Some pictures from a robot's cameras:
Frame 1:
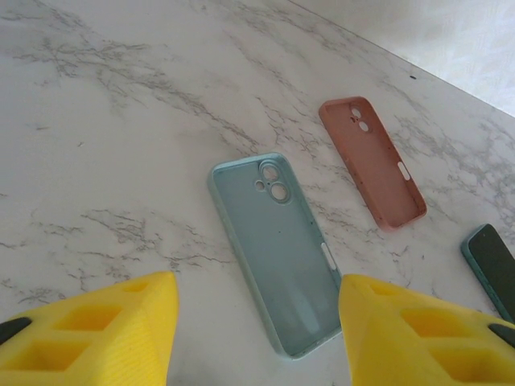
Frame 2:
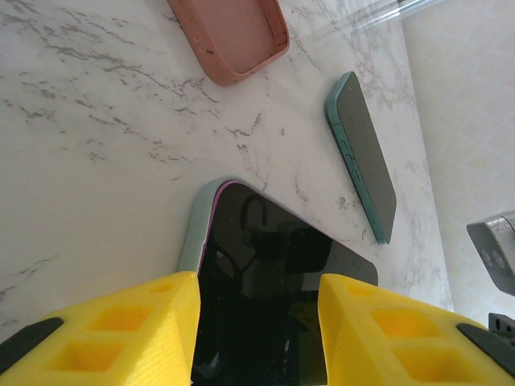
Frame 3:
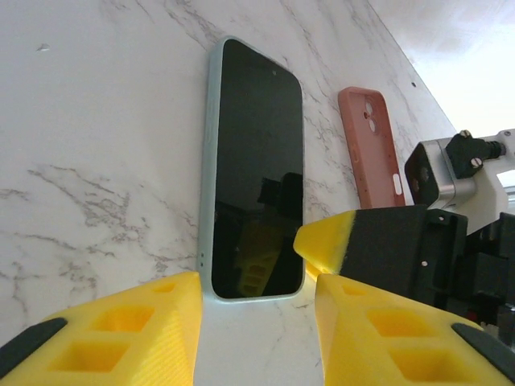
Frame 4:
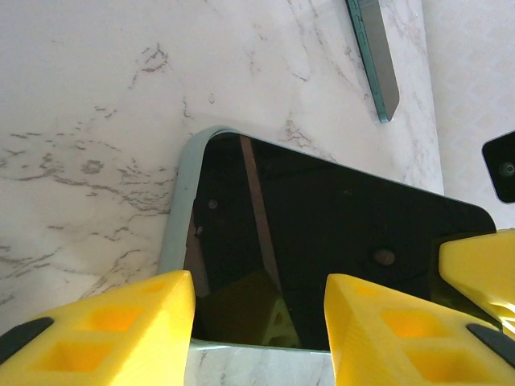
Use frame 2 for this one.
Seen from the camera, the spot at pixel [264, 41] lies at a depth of 0.171 meters.
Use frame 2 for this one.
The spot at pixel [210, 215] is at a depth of 0.109 meters.
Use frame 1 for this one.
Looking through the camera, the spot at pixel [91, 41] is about 0.249 meters away.
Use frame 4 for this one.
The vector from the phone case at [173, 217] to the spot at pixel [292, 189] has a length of 0.046 meters.
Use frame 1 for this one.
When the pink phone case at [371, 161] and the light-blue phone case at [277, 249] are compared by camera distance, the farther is the pink phone case.
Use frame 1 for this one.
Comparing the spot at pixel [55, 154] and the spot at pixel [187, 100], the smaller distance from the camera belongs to the spot at pixel [55, 154].
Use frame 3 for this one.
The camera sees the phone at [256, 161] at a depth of 0.182 meters.
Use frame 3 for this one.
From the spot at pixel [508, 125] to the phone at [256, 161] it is 0.568 meters.
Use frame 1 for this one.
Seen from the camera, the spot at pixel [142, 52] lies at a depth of 0.266 meters.
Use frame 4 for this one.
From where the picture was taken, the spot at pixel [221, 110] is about 0.131 meters away.
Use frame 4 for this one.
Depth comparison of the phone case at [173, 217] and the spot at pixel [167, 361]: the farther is the phone case at [173, 217].
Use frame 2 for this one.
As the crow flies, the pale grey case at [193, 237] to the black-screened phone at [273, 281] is 0.041 meters.
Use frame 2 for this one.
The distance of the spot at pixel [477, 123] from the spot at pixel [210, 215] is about 0.647 meters.
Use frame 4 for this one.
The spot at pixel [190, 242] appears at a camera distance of 0.097 meters.
